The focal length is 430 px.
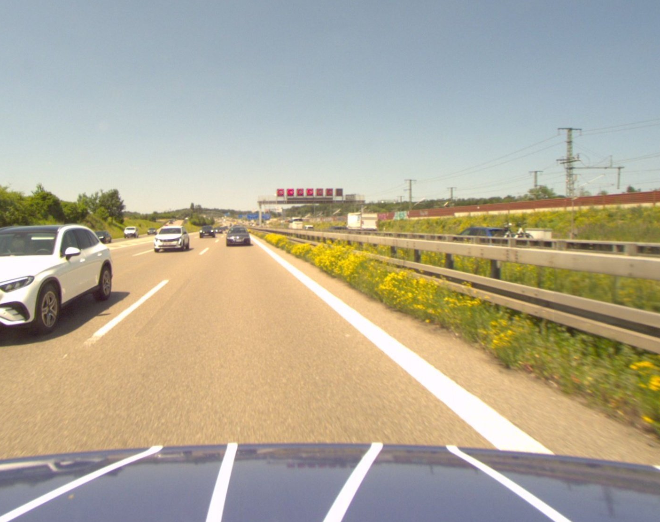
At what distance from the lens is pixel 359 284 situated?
379 inches

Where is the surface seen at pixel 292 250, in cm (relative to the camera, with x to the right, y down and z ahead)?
(-212, -51, 2137)

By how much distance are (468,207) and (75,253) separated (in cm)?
7186

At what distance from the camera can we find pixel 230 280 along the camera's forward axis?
40.6ft

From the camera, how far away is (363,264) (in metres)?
10.2

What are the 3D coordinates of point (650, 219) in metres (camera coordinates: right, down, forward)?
(23.91, -3.49, 40.04)

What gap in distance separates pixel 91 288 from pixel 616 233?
1548 inches

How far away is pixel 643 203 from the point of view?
4463 centimetres

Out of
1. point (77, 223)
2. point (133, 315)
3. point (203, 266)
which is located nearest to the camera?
point (133, 315)

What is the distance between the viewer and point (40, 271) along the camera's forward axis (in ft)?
18.5

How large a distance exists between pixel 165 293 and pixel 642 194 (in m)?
46.6

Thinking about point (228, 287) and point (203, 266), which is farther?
point (203, 266)

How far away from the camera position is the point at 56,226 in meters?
50.4

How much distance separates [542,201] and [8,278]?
59.6 meters

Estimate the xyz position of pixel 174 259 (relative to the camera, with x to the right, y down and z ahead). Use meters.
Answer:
(-7.82, -0.03, 20.10)

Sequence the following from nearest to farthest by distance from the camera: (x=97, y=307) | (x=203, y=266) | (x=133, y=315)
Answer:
(x=133, y=315)
(x=97, y=307)
(x=203, y=266)

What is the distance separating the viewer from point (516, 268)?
5.96 metres

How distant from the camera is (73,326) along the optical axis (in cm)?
665

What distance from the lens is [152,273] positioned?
14.1m

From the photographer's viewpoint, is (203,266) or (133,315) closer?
(133,315)

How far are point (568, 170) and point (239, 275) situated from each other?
218 feet

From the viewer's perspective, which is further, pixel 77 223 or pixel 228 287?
pixel 77 223

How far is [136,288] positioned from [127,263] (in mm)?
8498
